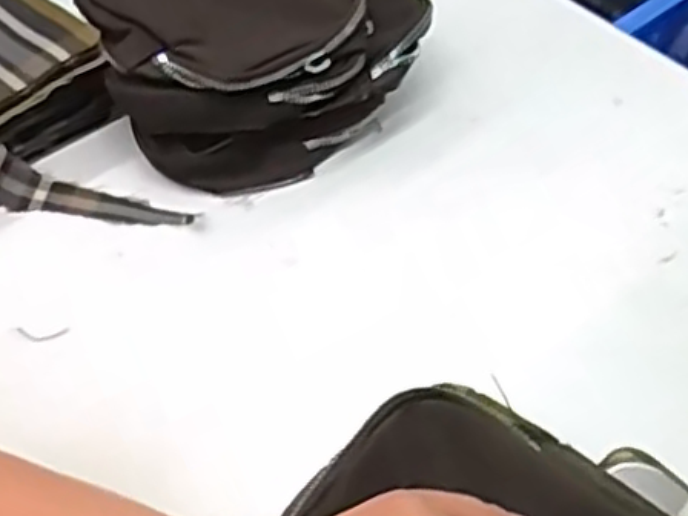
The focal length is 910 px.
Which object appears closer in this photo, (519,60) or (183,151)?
(183,151)

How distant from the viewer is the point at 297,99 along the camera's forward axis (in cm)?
44.8

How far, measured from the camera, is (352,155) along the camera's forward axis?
18.45 inches

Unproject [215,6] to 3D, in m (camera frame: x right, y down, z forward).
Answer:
(-0.067, -0.132, 0.471)

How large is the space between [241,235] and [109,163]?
0.260 ft

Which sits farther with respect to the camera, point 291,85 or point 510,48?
point 510,48

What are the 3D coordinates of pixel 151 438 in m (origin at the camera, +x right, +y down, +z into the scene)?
(-0.081, 0.076, 0.376)

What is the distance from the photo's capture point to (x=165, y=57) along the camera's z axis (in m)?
0.438

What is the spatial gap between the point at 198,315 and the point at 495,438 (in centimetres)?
13.6

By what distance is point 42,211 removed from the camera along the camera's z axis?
416 mm

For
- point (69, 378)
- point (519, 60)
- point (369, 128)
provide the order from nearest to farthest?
point (69, 378) < point (369, 128) < point (519, 60)

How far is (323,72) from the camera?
449mm

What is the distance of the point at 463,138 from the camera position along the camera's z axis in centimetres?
49.4

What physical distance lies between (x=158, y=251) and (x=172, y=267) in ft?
0.035

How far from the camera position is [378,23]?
1.611 feet

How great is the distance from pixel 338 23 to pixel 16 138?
170 mm

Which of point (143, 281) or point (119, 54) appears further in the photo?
point (119, 54)

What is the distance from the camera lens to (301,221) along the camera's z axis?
43.8 cm

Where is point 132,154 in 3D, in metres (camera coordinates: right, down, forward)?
(-0.106, -0.052, 0.447)

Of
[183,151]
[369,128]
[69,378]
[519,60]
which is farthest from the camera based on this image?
[519,60]

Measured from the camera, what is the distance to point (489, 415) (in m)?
0.362

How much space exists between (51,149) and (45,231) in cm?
5.5

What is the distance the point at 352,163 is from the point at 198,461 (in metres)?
0.173
